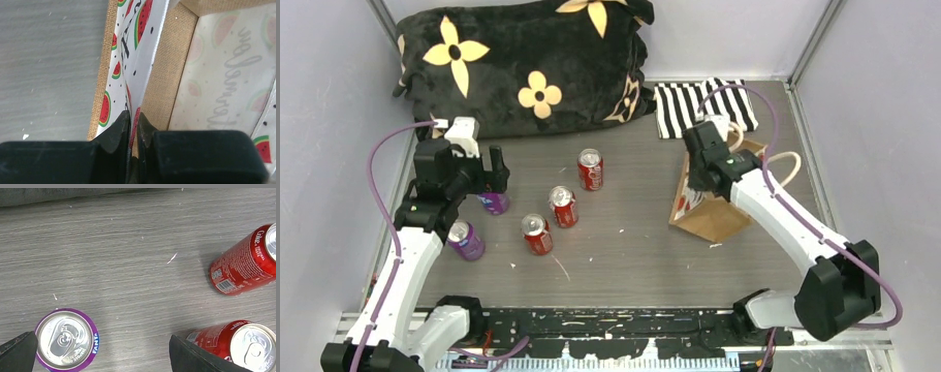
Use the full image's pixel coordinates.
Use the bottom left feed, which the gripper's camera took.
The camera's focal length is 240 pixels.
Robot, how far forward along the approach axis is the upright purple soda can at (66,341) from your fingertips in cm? 3.4
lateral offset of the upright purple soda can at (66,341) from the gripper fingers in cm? left 3.3
